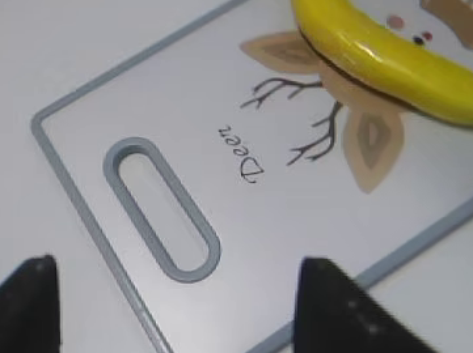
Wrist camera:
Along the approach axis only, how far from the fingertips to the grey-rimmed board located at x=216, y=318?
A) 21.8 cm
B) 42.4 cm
A
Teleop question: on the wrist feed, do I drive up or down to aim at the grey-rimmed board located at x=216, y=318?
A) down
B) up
A
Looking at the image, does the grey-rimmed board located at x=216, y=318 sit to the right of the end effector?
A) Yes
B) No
A
